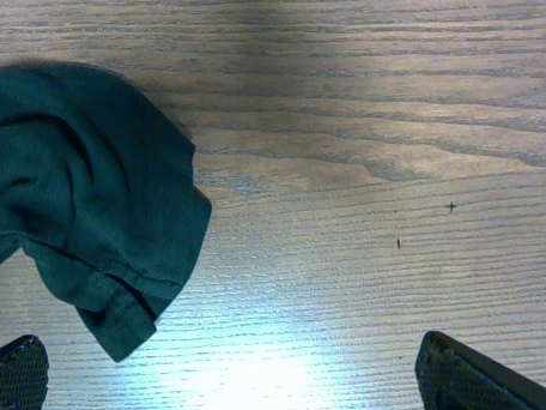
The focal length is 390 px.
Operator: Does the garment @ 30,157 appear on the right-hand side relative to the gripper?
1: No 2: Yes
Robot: 1
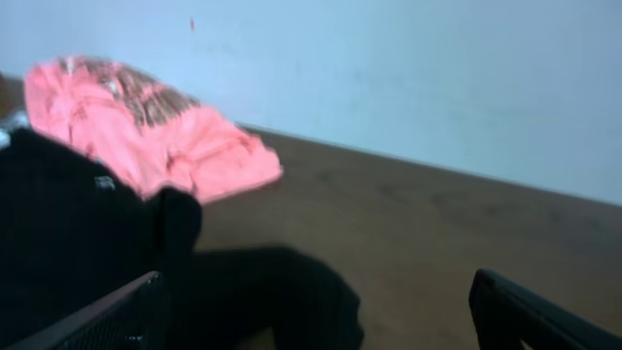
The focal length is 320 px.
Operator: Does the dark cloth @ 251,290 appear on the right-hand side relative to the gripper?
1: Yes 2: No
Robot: 2
